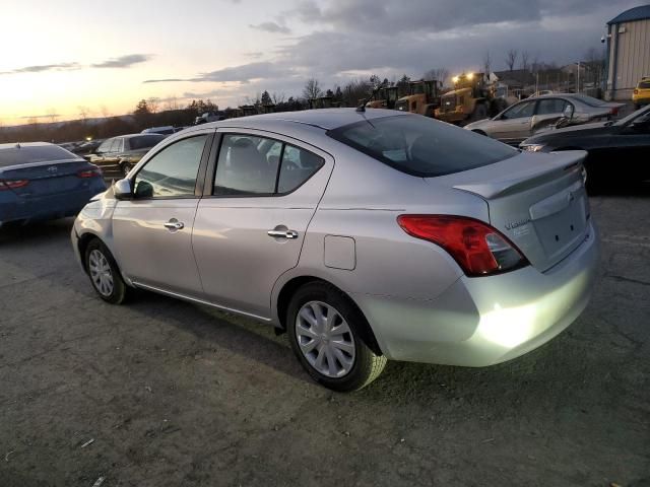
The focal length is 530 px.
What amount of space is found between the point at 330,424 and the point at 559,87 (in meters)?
62.6

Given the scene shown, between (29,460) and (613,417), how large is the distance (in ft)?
9.98

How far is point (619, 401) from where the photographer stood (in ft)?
9.11

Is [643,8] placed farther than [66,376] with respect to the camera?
Yes

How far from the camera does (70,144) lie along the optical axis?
3541 cm

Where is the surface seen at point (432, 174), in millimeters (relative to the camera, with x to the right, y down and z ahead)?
(575, -373, 2830)

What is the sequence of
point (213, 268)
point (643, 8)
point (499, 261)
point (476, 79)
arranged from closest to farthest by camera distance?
point (499, 261), point (213, 268), point (476, 79), point (643, 8)

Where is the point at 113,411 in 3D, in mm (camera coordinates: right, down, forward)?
(-1284, 1019, 3197)

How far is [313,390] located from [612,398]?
65.2 inches

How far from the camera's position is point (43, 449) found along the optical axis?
9.46 ft

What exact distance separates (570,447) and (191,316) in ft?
10.3

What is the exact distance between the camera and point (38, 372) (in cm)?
381

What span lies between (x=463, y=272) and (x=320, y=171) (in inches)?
41.1

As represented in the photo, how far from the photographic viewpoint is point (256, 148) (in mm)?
3453

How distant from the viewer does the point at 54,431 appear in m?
3.04

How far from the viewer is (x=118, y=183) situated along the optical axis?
4.34 m

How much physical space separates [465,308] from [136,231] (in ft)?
9.33

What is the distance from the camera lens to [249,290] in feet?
11.2

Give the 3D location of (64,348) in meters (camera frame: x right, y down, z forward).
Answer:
(-2.06, 0.83, 4.16)

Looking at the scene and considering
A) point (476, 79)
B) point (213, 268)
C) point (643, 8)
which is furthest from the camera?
point (643, 8)

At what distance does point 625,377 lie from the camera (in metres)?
2.97

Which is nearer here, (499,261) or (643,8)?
(499,261)

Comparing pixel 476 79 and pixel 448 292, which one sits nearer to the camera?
pixel 448 292
